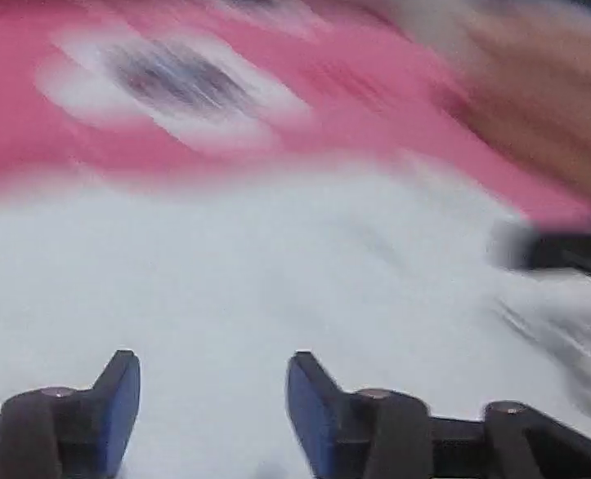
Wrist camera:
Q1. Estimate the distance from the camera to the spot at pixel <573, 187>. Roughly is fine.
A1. ~24 inches

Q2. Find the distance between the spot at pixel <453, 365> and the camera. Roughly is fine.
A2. ~11 inches

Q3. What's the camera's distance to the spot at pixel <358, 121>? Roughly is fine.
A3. ~23 inches

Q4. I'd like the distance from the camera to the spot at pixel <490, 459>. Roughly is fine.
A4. ~3 inches

